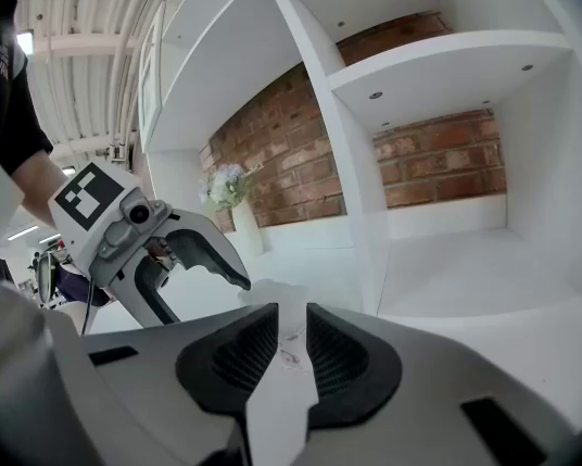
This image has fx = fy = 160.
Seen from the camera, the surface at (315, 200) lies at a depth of 50.5 centimetres.
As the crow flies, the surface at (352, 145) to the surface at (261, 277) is 33.5 centimetres.
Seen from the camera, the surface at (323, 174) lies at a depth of 46.0 centimetres.
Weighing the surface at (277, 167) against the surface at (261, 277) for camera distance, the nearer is the surface at (261, 277).
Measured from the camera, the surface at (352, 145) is 13.8 centimetres away.
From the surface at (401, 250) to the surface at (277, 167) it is 45.5 centimetres.
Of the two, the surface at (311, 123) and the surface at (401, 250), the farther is the surface at (311, 123).
